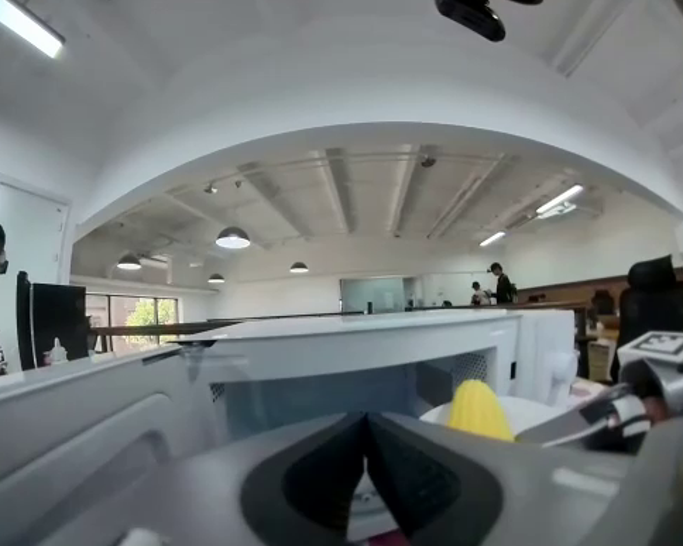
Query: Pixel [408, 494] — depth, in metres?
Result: It's roughly 0.056 metres from the lens.
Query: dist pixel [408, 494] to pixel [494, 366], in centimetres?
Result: 19.6 centimetres
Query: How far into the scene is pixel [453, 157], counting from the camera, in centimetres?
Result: About 253.4 centimetres from the camera.
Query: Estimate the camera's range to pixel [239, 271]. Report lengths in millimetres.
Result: That's 5030 millimetres.
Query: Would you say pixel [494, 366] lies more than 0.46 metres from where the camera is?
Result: nope
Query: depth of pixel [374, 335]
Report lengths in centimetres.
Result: About 16.0 centimetres.
